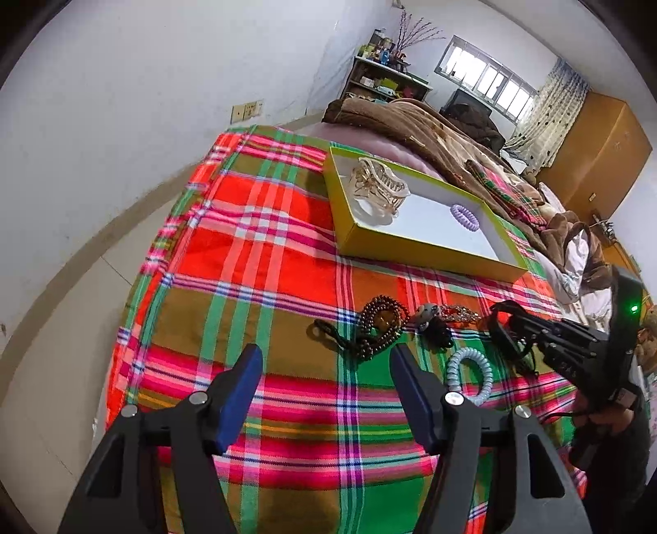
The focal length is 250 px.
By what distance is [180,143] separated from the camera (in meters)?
0.743

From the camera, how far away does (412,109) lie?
2.893 ft

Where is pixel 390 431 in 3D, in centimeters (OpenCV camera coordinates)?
(4.2, 9.4, 13.7)

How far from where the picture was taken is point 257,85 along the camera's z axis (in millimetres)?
908

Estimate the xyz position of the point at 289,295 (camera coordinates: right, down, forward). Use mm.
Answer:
(-24, 9, 170)

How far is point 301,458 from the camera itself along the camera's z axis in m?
0.112

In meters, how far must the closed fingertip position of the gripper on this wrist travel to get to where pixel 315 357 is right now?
0.025

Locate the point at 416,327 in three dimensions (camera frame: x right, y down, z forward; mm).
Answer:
(74, 36, 192)

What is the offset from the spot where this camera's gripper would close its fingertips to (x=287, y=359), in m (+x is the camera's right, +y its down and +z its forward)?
(-0.022, 0.011, 0.015)

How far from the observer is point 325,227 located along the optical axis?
0.226 m

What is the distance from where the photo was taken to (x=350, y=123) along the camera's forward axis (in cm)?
48.1

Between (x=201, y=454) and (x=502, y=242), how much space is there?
420 millimetres

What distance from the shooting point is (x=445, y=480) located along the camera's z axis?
4.1 centimetres

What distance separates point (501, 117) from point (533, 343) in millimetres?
2813

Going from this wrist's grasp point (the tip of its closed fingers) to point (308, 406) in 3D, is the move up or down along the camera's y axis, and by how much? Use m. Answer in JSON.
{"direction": "down", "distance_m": 0.036}

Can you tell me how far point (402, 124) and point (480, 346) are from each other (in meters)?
0.548

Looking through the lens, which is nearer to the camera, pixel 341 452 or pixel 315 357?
pixel 341 452

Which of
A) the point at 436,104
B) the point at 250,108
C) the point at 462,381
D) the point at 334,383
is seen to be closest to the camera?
the point at 334,383

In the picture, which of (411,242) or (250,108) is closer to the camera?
(411,242)

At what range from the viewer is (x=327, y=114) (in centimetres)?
49.7

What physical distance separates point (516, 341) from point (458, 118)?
2404 mm

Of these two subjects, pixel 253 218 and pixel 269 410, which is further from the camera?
pixel 253 218

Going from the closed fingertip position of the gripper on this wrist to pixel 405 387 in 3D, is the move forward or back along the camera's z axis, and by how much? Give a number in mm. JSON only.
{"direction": "back", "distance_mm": 41}

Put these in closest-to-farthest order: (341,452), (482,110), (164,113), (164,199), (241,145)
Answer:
(341,452) < (241,145) < (164,113) < (164,199) < (482,110)

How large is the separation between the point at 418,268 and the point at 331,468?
19.0cm

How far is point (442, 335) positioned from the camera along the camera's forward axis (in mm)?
181

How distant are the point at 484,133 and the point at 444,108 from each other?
43.8 centimetres
